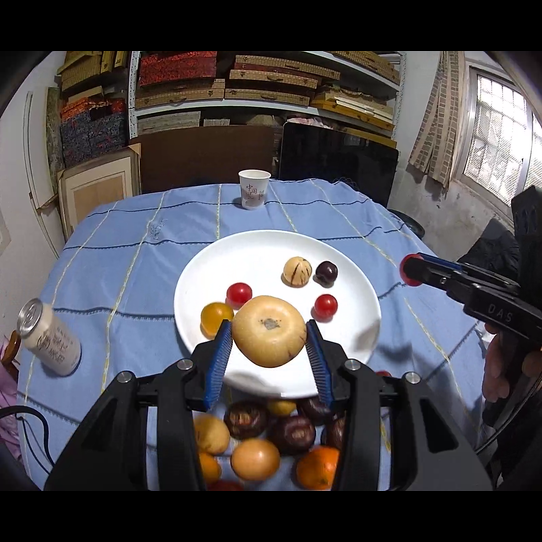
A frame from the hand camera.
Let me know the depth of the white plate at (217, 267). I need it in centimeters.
29.2
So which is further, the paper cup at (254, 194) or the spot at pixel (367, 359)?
paper cup at (254, 194)
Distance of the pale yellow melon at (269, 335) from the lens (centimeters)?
10.6
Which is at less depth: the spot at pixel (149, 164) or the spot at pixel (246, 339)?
spot at pixel (246, 339)
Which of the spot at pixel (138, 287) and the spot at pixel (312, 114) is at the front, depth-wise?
spot at pixel (138, 287)
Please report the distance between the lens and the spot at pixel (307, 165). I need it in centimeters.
118.3
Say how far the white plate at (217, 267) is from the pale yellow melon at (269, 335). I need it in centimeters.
20.4
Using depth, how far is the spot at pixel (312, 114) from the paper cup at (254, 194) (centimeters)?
112.5
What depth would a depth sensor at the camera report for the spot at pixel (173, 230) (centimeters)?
38.2
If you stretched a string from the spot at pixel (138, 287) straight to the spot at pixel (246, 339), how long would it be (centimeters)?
24.6
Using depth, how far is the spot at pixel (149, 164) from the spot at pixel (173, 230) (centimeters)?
96.7
